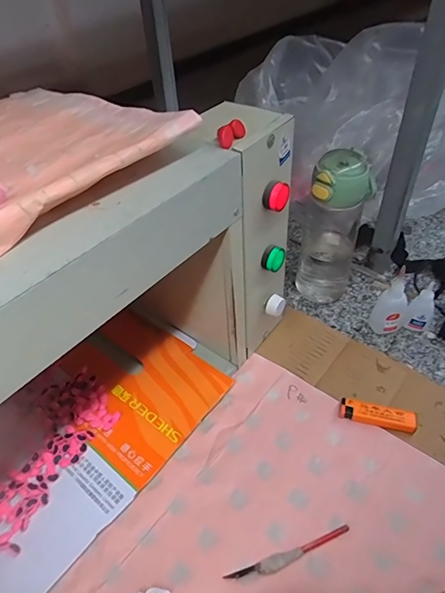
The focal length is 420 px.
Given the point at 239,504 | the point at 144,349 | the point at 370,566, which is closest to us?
the point at 370,566

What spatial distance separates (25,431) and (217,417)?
8.31 inches

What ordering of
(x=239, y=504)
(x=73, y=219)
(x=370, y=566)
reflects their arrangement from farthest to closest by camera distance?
(x=239, y=504), (x=370, y=566), (x=73, y=219)

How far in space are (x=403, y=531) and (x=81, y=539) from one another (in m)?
0.297

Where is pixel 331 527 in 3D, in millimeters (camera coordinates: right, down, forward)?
(102, 217, 395)

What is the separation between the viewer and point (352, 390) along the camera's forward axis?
0.499 m

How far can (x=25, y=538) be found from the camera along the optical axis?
38.7 centimetres

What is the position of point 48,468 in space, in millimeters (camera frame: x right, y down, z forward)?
(-180, 178, 434)

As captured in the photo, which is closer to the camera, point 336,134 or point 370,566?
point 370,566

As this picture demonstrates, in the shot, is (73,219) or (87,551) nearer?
(73,219)

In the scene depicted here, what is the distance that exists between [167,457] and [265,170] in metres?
0.307

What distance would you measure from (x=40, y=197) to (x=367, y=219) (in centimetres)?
55.5

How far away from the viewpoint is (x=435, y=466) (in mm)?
428

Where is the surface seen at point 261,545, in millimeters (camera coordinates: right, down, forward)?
(35, 228, 386)

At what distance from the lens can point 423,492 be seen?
1.350 ft

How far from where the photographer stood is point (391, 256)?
2.121 feet

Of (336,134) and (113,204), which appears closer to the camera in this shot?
(113,204)

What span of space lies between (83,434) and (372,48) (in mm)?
749

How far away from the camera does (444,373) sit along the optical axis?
0.512m

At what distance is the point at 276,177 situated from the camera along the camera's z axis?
414 mm

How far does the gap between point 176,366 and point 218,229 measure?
215 mm

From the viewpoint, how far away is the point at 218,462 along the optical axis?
447mm

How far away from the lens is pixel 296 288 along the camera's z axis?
632mm
